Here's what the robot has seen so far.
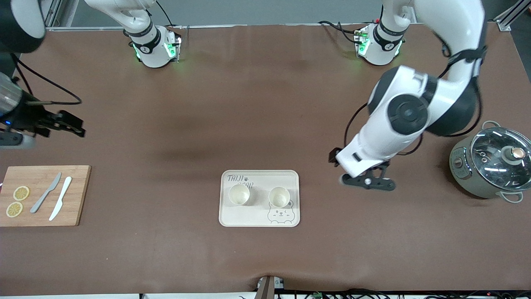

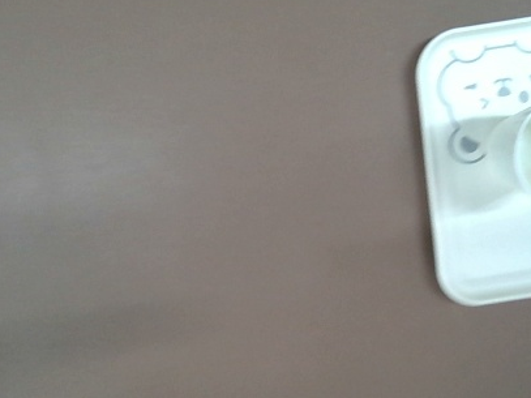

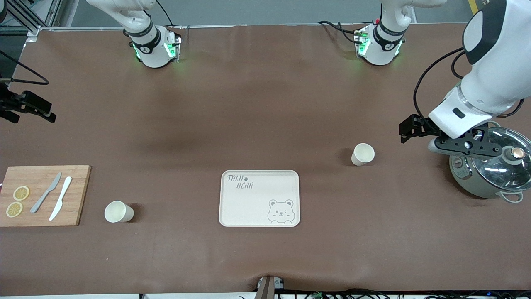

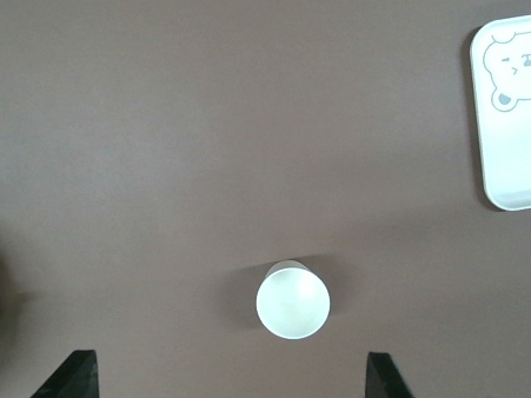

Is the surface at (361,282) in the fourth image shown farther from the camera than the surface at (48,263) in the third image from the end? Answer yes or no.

yes

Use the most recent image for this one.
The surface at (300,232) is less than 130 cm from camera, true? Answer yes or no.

yes

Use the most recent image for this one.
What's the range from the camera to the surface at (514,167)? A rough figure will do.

54 cm

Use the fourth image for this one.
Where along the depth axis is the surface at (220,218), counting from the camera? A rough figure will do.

55 cm

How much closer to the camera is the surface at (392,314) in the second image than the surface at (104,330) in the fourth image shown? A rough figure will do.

14 cm

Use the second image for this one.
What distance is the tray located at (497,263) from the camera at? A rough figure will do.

41 cm

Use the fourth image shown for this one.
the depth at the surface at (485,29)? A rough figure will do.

53 cm

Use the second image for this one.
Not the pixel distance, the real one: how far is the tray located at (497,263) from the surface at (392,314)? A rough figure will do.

10 cm

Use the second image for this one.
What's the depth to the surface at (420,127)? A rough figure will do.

41 cm

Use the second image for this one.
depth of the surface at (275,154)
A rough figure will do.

42 cm

